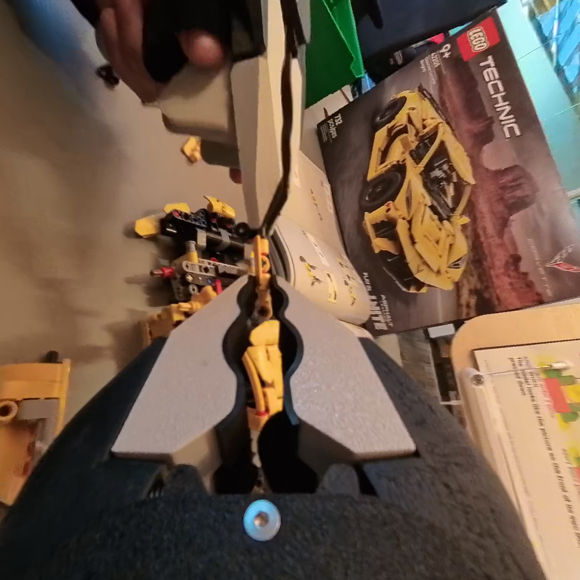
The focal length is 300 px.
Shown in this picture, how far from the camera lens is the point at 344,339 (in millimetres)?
95

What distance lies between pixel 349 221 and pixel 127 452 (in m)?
0.491

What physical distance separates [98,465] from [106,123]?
0.235m

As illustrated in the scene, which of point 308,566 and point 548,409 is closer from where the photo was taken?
point 308,566

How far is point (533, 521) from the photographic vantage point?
298 millimetres

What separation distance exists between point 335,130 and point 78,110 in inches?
16.82

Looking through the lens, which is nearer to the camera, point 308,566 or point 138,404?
point 308,566

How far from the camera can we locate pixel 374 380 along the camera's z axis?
0.265ft

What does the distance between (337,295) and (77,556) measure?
1.096ft

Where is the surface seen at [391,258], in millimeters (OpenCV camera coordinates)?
(150, -43, 470)

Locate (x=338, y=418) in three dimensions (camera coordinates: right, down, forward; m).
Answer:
(0.011, 0.030, 0.070)

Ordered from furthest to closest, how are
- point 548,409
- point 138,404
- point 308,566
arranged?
point 548,409, point 138,404, point 308,566

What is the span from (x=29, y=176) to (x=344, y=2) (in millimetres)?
635

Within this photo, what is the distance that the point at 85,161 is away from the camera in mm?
191

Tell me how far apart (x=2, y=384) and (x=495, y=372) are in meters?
0.427

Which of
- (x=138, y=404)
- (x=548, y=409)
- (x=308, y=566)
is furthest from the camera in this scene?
(x=548, y=409)

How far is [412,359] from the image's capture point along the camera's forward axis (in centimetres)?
301.6

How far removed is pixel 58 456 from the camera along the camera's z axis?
0.057 metres

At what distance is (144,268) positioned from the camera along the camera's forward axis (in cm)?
20.1

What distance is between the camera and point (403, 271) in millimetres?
460

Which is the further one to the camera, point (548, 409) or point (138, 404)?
point (548, 409)

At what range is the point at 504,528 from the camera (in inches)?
2.05

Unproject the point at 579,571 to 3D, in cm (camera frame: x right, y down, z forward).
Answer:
(26.4, 25.9, 28.1)
